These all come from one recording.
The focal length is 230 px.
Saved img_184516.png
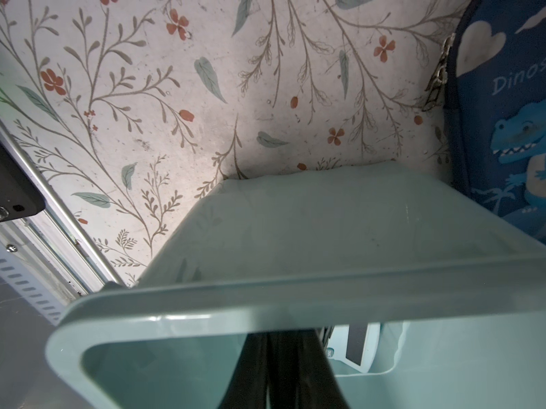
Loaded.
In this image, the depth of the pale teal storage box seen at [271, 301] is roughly 6.8cm.
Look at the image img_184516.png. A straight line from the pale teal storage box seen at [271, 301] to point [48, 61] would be 22.4cm long.
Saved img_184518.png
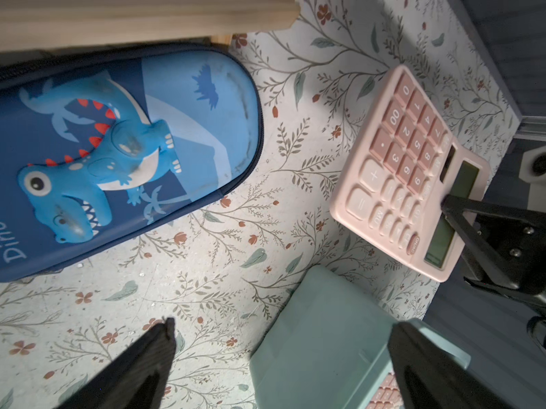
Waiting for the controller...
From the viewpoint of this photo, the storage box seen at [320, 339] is 24.7cm away.
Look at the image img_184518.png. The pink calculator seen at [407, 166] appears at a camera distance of 16.3cm.
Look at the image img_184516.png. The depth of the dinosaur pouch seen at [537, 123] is 13.9cm.
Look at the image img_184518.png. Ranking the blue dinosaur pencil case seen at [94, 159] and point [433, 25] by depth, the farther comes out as point [433, 25].
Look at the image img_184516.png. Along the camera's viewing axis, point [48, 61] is 16.8cm out.
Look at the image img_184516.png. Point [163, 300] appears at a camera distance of 7.3cm.
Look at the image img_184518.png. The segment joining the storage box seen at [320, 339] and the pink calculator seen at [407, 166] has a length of 18.8cm.
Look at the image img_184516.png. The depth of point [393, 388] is 26.1cm.
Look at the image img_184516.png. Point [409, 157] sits 19.2cm from the camera.
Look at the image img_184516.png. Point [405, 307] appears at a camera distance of 6.4cm.
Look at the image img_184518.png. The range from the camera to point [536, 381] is 47.3cm.
